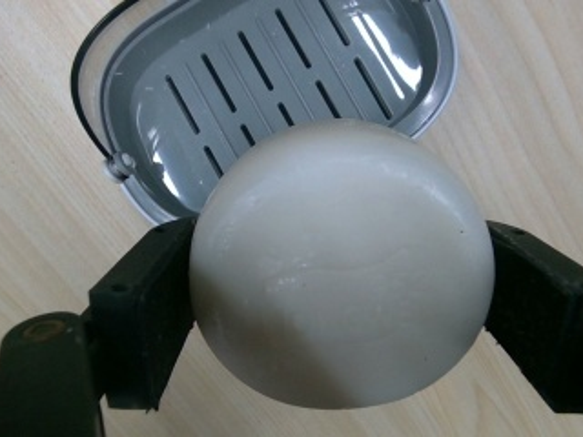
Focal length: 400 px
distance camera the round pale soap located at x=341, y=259 Maybe 7.5cm.
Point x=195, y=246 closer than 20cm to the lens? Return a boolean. true
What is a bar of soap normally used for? It is normally used for washing hands or the body.
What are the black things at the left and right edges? Gripper fingers
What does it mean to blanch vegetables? Boil briefly, then cool quickly
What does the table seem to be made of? It seems to be made of light wood or a wood-look laminate.
